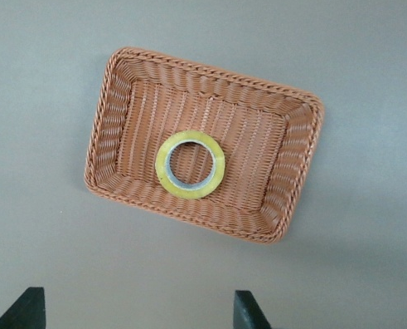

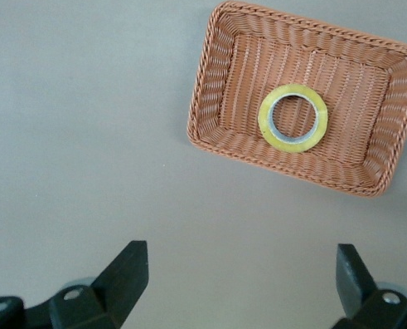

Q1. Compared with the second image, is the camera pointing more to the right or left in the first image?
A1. Right

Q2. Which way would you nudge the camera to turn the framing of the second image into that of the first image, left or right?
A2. Right

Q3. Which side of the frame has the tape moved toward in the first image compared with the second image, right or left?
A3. Left

